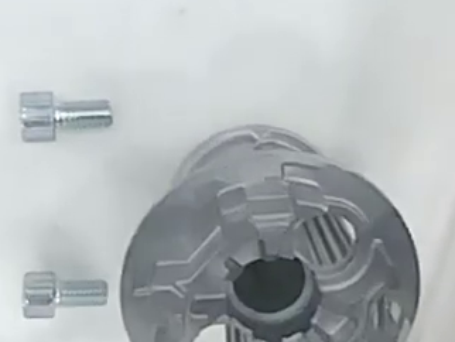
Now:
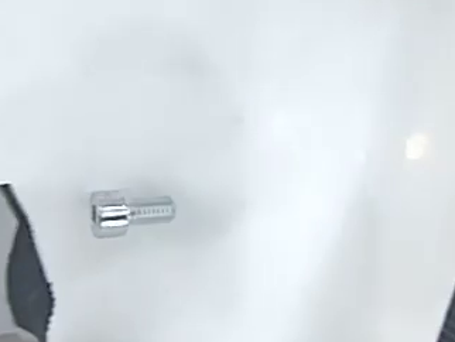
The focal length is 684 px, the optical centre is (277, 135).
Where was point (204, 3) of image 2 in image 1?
out of view
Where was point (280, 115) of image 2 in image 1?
[238, 7]
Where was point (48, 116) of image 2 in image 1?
out of view
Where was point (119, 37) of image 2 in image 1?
out of view
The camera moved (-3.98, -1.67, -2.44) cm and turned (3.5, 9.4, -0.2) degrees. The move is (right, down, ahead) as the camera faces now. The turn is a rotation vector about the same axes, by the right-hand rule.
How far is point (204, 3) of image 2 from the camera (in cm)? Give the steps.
In image 1: out of view, so can't triangulate
Estimated depth ~ 18.8 cm
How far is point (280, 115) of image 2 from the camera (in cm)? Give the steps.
In image 1: (238, 7)
Lens distortion: small
Corrected for the turn = (238, 7) rotated by (-3.5, -9.4, 0.2) degrees = (125, 47)
Parallax in x = 125 - 280 = -155 px
Pixels from centre = 125 - 277 = -152 px
Depth = (focal length * move right - pixels from centre * move ahead) / parallax = (684 * (-3.98) - (-152) * (-2.44)) / (-155) = (-2722.32 - 370.88) / (-155) = -3093.2 / (-155) = 20.0 cm
